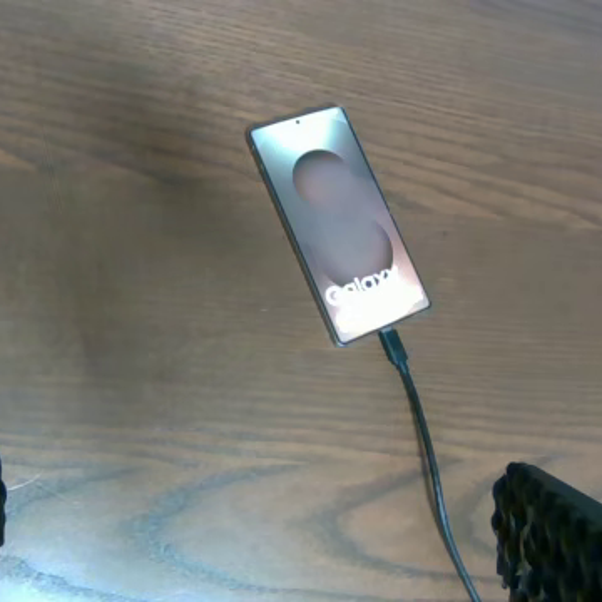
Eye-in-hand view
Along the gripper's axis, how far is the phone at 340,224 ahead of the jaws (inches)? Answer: roughly 11.4 inches
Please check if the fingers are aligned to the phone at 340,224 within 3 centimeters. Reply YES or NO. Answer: NO
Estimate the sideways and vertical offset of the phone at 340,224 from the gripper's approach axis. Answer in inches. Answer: 2.2 inches right, then 1.8 inches down
